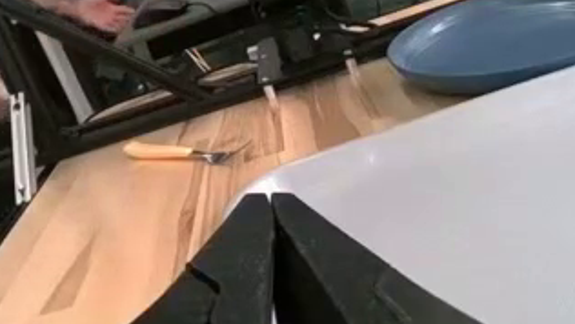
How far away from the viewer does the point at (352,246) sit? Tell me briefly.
The camera sees the point at (352,246) at a depth of 8.4 cm.
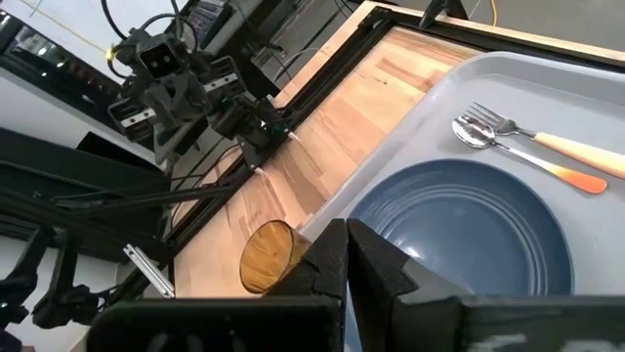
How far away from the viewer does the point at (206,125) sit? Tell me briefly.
The camera sees the point at (206,125) at a depth of 100.6 cm.
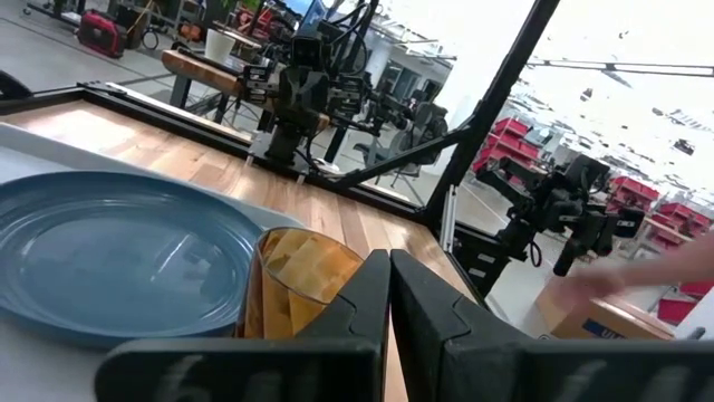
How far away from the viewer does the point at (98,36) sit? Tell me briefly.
The camera sees the point at (98,36) at a depth of 442.0 cm.
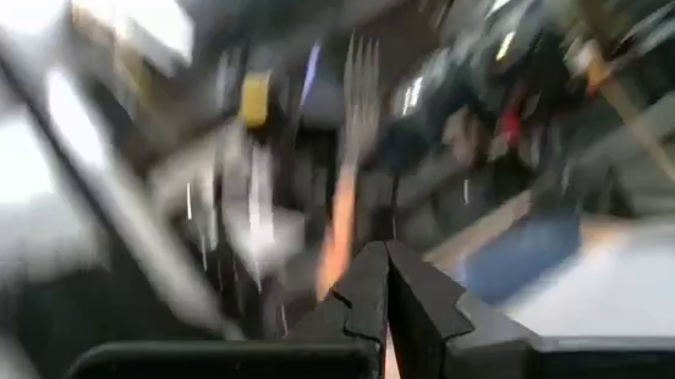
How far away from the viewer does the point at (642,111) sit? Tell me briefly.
The camera sees the point at (642,111) at a depth of 325.2 cm.
